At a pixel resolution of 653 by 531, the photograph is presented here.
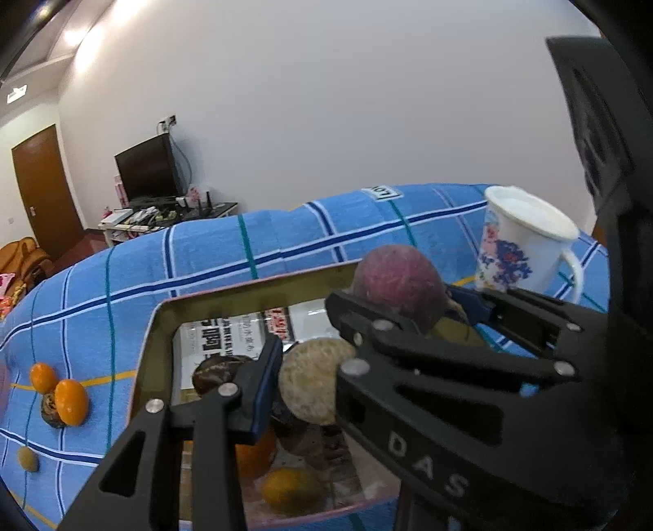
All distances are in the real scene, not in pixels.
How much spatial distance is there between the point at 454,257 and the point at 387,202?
94mm

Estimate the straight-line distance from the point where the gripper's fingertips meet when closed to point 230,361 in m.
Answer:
0.052

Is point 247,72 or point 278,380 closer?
point 278,380

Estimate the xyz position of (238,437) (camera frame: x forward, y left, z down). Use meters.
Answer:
(0.062, 0.024, 0.047)

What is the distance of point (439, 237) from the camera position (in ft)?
0.796

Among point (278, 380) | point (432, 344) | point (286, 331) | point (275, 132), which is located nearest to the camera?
point (432, 344)

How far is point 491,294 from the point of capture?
0.348 feet

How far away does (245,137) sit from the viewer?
44.89 inches

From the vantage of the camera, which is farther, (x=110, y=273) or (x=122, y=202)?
(x=122, y=202)

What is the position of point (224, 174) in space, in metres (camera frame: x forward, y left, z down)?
(1.320, 0.567, -0.629)

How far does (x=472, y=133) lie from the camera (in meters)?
0.764

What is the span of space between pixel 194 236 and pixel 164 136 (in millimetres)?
1491

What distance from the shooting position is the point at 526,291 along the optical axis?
0.104 metres

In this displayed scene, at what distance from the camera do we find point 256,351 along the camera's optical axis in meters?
0.178

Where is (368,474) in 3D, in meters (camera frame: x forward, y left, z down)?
(0.105, -0.027, 0.107)

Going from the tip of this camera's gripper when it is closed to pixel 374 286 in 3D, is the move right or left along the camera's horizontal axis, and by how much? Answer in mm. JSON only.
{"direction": "right", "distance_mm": 24}

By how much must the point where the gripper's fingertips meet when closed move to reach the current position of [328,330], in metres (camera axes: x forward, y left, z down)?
(0.060, -0.007, 0.004)

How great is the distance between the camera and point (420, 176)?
3.226ft

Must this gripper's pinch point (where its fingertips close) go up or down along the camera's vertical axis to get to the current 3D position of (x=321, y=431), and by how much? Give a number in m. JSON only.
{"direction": "down", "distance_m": 0.055}

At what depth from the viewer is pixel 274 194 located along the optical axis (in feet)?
4.283

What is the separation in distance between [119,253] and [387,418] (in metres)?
0.279

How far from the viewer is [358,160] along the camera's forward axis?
1.042 metres

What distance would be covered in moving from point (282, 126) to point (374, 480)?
4.260 feet

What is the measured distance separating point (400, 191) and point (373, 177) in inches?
35.70

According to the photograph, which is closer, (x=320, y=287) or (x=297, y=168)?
(x=320, y=287)

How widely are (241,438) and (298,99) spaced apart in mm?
1247

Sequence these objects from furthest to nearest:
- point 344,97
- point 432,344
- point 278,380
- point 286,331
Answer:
point 344,97 > point 286,331 > point 278,380 > point 432,344
